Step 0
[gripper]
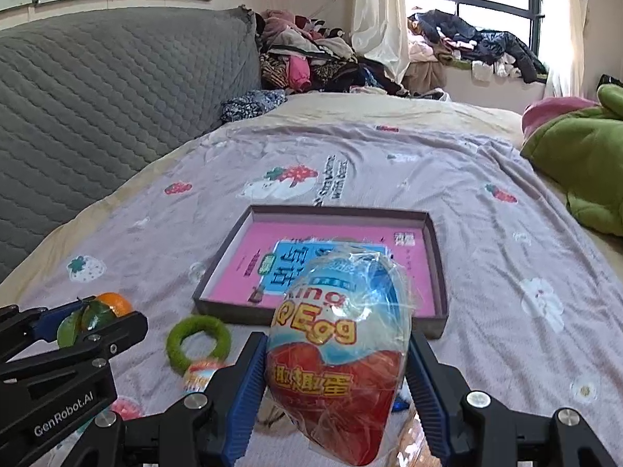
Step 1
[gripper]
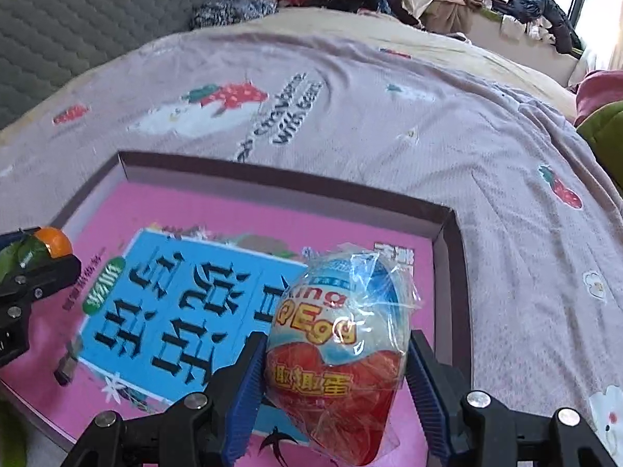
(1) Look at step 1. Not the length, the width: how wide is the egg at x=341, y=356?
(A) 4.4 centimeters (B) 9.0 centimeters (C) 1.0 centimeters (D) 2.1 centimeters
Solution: A
